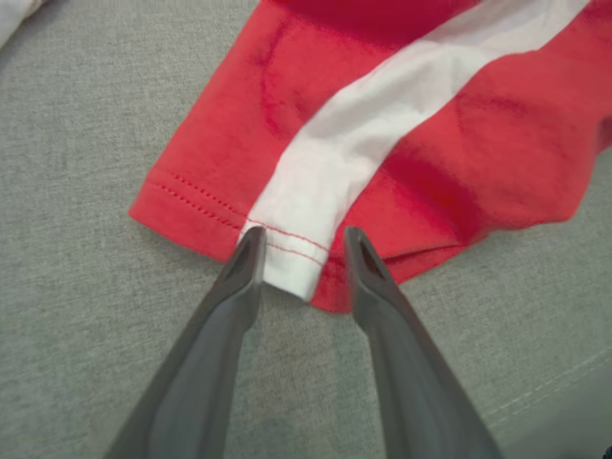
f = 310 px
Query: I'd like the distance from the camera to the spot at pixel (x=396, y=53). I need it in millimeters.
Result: 126 mm
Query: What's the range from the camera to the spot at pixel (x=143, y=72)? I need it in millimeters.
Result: 127 mm
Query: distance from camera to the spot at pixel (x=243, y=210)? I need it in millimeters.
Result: 110 mm
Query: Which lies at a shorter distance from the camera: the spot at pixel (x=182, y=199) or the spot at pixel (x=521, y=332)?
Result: the spot at pixel (x=182, y=199)
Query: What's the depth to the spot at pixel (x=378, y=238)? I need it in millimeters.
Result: 120 mm
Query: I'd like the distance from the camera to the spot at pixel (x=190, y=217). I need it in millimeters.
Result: 104 mm
